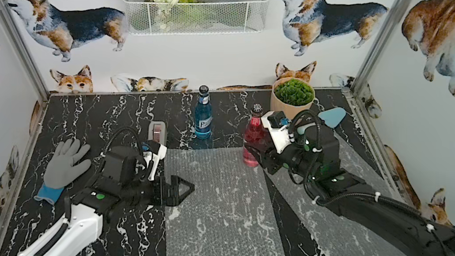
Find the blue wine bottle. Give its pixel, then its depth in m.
(203, 110), 1.008 m
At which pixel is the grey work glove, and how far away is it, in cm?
(67, 163), 103.1 cm
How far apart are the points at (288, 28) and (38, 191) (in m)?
0.939
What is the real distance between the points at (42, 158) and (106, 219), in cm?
56.3
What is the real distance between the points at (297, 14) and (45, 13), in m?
0.795
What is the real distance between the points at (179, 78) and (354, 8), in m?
0.630
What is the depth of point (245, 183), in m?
0.994
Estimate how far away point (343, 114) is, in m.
1.144
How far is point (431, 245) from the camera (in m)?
0.458
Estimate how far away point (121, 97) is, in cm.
123.1
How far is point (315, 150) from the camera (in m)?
0.645
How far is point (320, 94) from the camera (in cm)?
123.2
